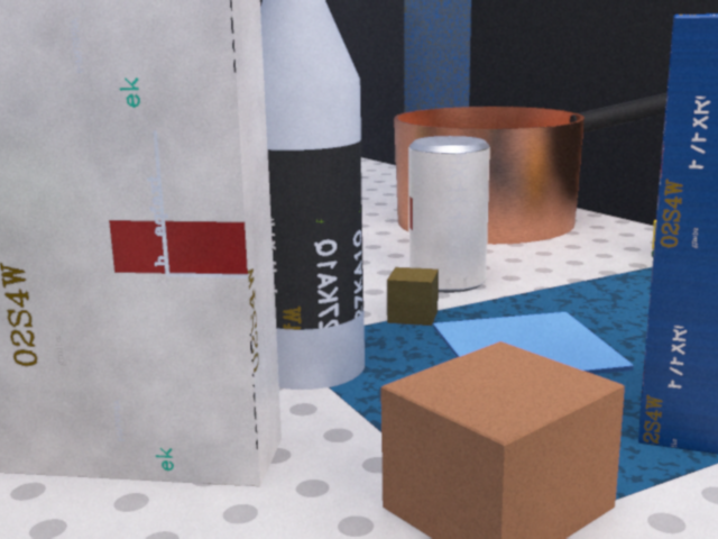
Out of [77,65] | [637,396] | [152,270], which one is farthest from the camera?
[637,396]

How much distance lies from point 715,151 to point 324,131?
0.683 feet

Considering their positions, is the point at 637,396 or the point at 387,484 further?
the point at 637,396

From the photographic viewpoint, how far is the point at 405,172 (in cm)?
88.7

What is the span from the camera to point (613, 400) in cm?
37.6

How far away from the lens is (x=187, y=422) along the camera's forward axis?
0.417 m

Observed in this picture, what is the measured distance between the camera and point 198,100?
37.0 cm

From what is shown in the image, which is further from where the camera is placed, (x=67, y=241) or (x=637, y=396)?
(x=637, y=396)

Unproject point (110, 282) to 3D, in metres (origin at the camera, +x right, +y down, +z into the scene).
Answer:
(-0.117, 0.006, 0.401)

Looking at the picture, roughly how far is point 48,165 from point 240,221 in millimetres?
92

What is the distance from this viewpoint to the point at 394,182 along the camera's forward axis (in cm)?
116.6

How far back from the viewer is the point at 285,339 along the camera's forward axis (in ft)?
1.713

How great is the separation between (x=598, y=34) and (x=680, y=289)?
0.899 m

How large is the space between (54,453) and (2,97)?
0.178m

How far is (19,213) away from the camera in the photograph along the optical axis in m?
0.396

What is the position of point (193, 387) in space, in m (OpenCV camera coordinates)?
(-0.080, 0.057, 0.411)

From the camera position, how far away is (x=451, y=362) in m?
0.408
